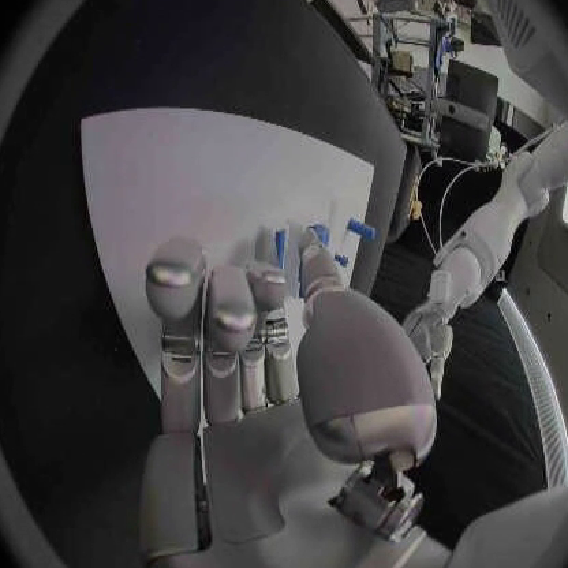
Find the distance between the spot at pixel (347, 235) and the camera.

approximately 288 millimeters

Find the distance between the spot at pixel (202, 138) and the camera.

approximately 88 millimeters

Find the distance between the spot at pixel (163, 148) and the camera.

approximately 74 millimeters

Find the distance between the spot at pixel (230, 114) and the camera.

approximately 94 millimeters

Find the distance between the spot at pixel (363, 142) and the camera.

approximately 237 millimeters

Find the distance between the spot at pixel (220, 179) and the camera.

approximately 106 millimeters

